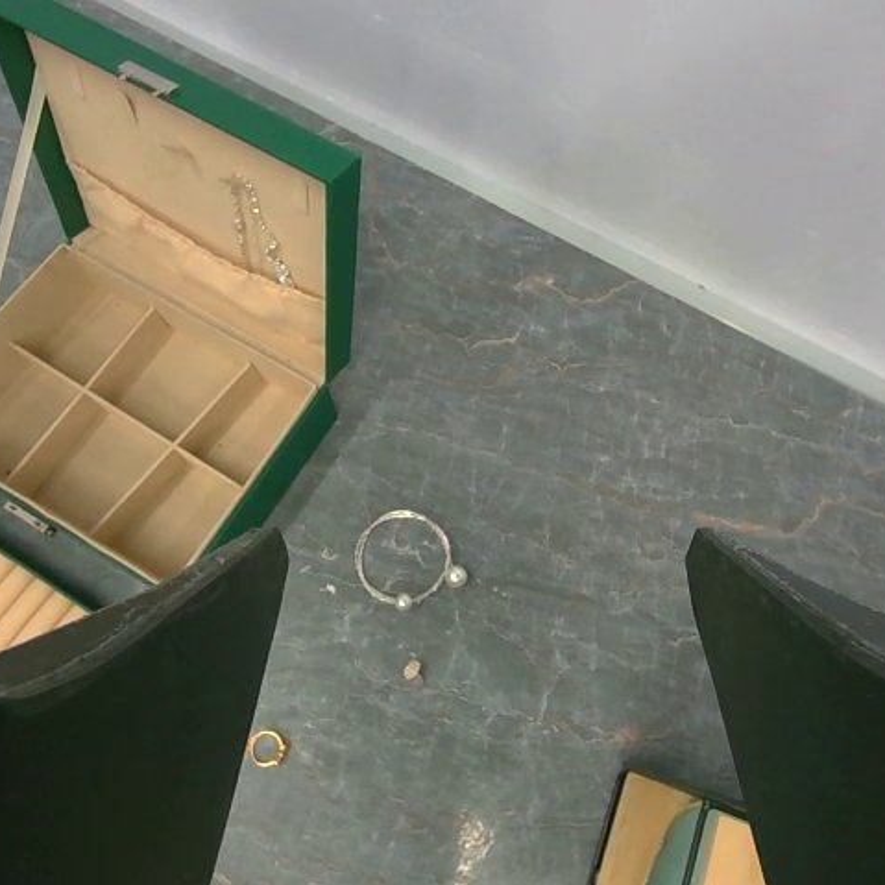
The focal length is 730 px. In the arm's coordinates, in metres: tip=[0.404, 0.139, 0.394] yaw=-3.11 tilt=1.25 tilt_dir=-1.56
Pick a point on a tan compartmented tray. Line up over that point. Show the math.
Tan compartmented tray: pixel (124, 416)
Going straight down, the gripper lands at: (448, 681)
Offset right in the image ≈ -0.233 m
Offset up in the image ≈ 0.175 m
Image right, in the arm's axes = (cos(yaw), sin(yaw)) = (cos(-3.11), sin(-3.11)) = (-1.000, -0.032)
Image up, in the arm's axes = (-sin(yaw), cos(yaw)) = (0.032, -1.000)
Move = offset right × image right + offset up × image up = -0.233 × (-1.000, -0.032) + 0.175 × (0.032, -1.000) = (0.239, -0.168) m
Target = tip + move = (0.404, 0.139) + (0.239, -0.168) = (0.643, -0.029) m
Length of the move = √(0.239² + (-0.168)²) = 0.292 m
Lined up already (within 0.02 m)? 0.292 ≥ 0.02, so no
